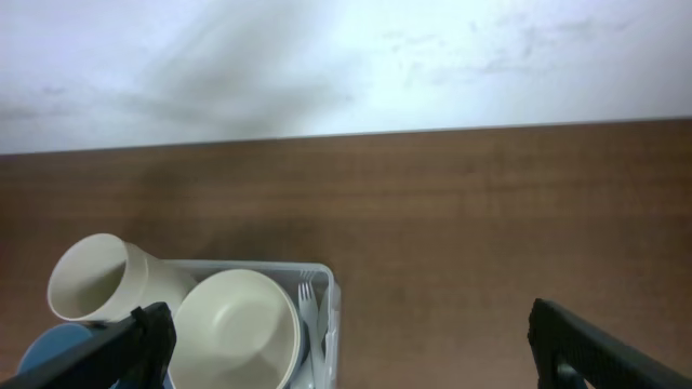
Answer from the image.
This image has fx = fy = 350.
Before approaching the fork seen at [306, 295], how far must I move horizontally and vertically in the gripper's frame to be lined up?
left 5.4 centimetres, down 27.2 centimetres
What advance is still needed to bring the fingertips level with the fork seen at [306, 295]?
approx. 32.5 centimetres
